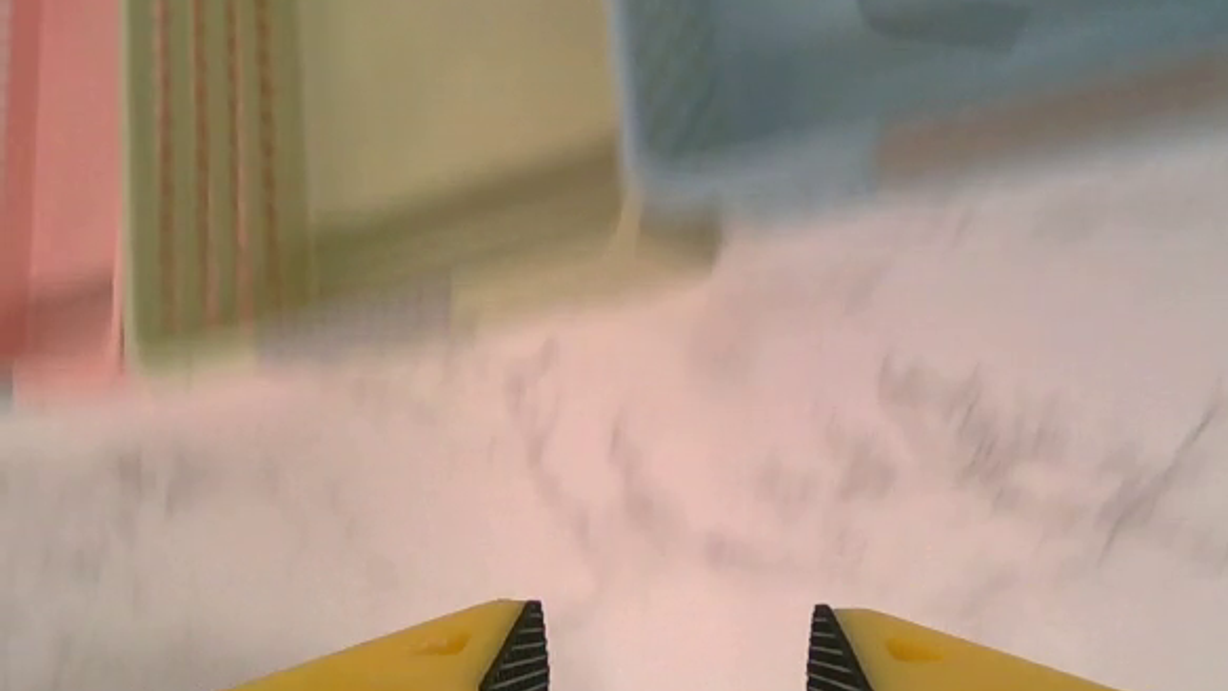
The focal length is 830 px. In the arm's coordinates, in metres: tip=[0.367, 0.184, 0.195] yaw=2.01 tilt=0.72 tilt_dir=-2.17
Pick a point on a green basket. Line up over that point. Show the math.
Green basket: pixel (371, 108)
Spot straight below the gripper: (922, 520)
Gap right in the picture ≈ -0.230 m
Gap up in the picture ≈ 0.173 m
Picture right, in the arm's axes = (cos(yaw), sin(yaw)) = (cos(2.01), sin(2.01)) = (-0.425, 0.905)
Picture up, in the arm's axes = (-sin(yaw), cos(yaw)) = (-0.905, -0.425)
Move = gap right × picture right + gap up × picture up = -0.230 × (-0.425, 0.905) + 0.173 × (-0.905, -0.425) = (-0.059, -0.282) m
Target = tip + move = (0.367, 0.184) + (-0.059, -0.282) = (0.308, -0.098) m
Length of the move = √((-0.059)² + (-0.282)²) = 0.288 m
Lined up before moving (within 0.02 m)? 0.288 ≥ 0.02, so no
